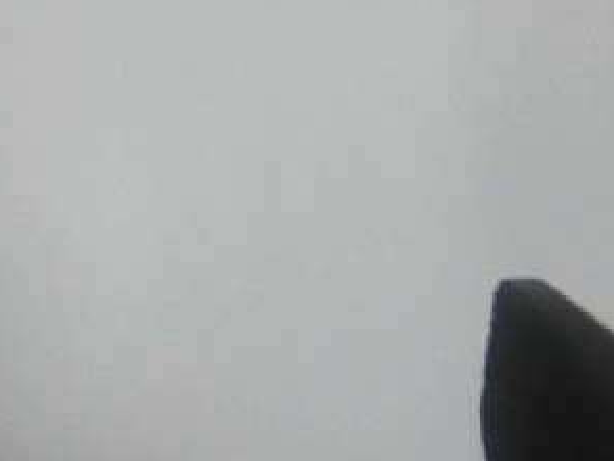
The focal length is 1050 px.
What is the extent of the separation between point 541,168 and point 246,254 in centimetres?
10.9

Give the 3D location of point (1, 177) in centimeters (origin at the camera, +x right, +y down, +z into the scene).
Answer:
(-11.6, -2.0, 39.2)

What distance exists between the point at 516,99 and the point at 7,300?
20.2cm

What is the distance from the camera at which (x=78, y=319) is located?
395mm

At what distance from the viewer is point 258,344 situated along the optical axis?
39.0 cm

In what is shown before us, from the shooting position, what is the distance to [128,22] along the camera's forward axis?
38.2 cm

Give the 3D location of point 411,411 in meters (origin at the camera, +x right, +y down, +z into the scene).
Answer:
(0.036, 0.063, 0.388)

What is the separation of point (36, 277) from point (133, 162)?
57 mm

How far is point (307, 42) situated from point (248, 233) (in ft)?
0.24

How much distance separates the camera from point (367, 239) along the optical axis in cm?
38.3

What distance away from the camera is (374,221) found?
1.253ft

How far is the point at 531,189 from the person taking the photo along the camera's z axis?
1.232ft

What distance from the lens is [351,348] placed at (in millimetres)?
387

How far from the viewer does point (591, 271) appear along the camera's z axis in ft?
1.24

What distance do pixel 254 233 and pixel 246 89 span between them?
53 millimetres

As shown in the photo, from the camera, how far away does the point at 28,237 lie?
39.3cm

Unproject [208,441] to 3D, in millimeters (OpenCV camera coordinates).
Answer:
(-36, 76, 395)

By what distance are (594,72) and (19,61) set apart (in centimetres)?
20.9
